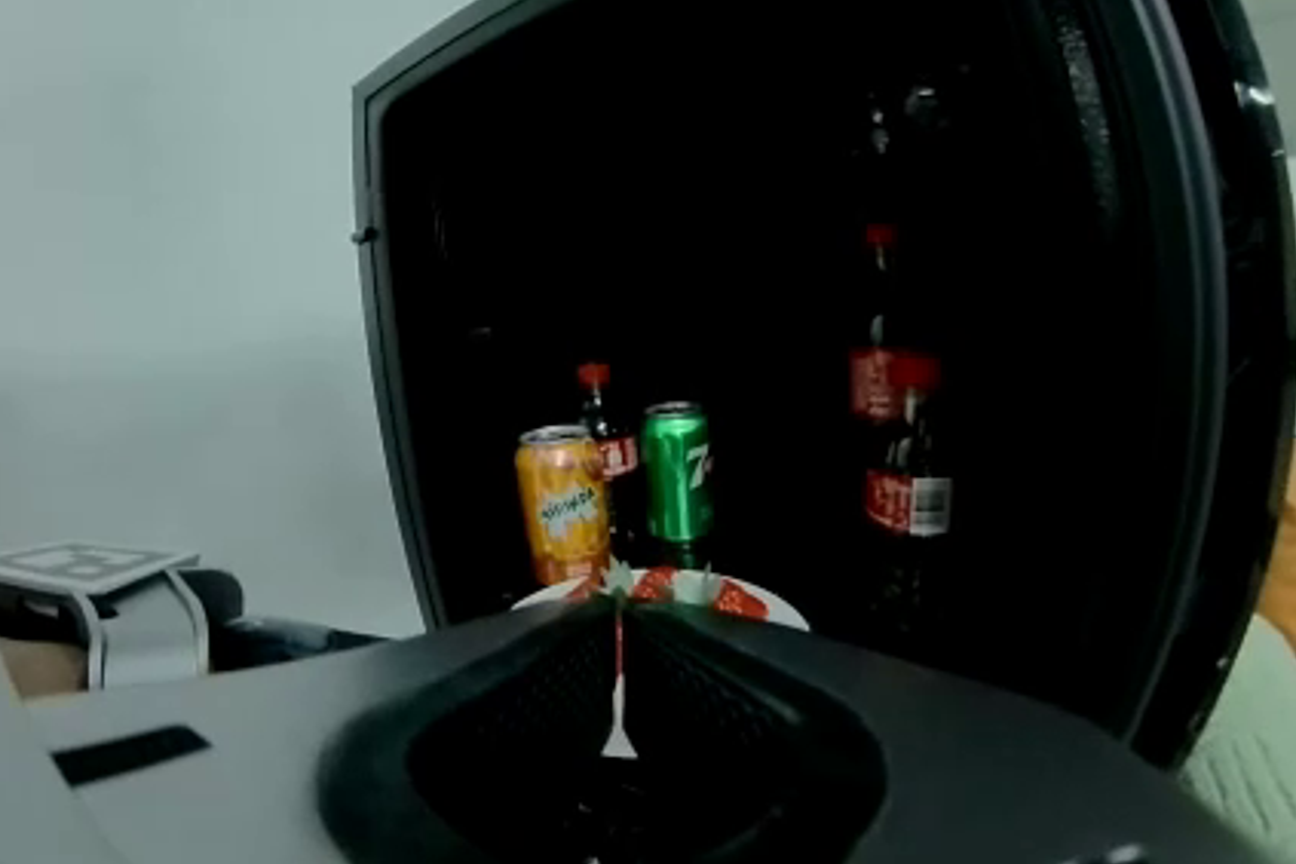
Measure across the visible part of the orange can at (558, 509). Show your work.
Physical span: about 6.2 cm
Endpoints: (520, 514), (609, 503)
Span in pixels = sqrt((609 - 520)^2 + (514 - 503)^2) = 90 px
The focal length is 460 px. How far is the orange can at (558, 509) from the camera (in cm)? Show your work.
Distance from the camera = focal length * physical span / span in pixels = 460 * 6.2 / 90 = 31.7 cm
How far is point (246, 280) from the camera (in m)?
0.457
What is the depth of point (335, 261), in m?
0.551
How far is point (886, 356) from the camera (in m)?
0.257
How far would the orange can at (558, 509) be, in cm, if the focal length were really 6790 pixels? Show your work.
Distance from the camera = focal length * physical span / span in pixels = 6790 * 6.2 / 90 = 467.8 cm
